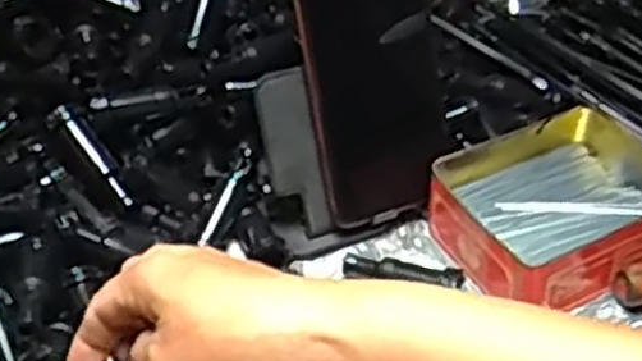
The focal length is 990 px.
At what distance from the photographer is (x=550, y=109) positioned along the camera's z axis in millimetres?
608

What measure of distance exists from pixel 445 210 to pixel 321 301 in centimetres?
19.1

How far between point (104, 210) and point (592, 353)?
0.321 meters

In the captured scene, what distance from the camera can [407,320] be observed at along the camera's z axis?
1.182 feet

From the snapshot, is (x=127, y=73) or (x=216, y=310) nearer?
(x=216, y=310)

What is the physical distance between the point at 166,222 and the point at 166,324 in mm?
197

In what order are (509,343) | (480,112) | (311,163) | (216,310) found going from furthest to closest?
(480,112) > (311,163) > (216,310) > (509,343)

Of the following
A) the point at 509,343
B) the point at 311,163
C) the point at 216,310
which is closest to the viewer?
the point at 509,343

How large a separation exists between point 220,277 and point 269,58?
0.216 m

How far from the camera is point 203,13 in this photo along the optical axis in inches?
23.95

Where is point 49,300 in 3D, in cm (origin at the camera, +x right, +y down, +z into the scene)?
(-13.5, 6.0, 50.6)

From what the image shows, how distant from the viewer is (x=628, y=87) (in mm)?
609

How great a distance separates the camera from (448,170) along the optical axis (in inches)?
22.24

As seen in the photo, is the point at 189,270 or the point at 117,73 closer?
the point at 189,270

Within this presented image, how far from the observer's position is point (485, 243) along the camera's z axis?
0.523 meters

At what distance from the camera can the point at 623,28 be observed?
0.634m

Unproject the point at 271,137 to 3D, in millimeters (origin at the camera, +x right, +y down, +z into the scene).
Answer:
(-26, -23, 545)

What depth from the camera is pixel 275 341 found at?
37.0 cm

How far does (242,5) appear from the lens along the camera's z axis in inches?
24.40

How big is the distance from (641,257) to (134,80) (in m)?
0.301

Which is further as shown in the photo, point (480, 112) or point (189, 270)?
point (480, 112)

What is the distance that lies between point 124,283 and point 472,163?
0.769 feet

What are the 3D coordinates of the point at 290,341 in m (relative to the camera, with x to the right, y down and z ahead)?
(-0.011, 0.060, 0.369)
